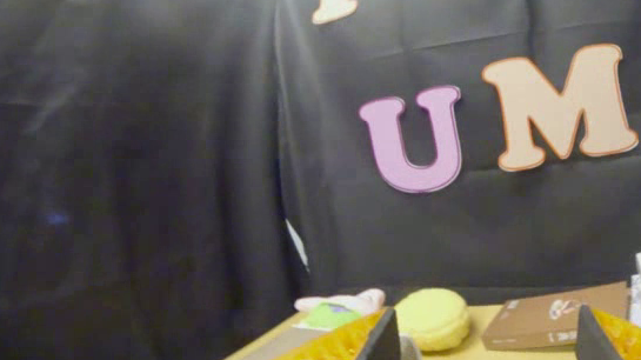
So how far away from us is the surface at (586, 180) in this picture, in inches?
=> 29.7in
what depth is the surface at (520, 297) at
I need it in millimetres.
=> 890mm
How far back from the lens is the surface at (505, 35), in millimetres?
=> 825mm
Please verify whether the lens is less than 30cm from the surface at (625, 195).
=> no
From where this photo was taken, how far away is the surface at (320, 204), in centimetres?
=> 122.8cm
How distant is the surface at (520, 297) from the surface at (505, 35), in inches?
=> 31.7in
